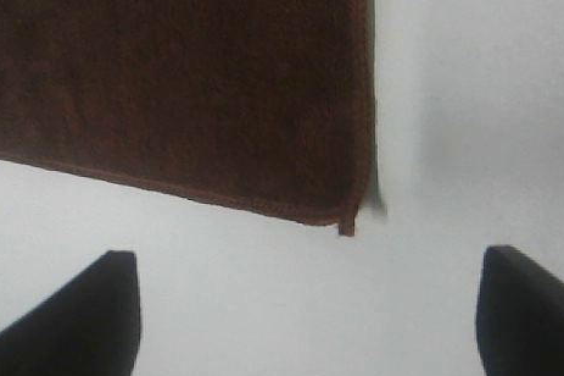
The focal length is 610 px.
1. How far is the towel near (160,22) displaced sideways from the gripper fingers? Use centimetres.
My estimate is 5.2 cm left.
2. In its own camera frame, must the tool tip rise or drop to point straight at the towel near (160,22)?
Nudge it up.
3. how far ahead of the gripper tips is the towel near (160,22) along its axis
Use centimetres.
13.0 cm or so.
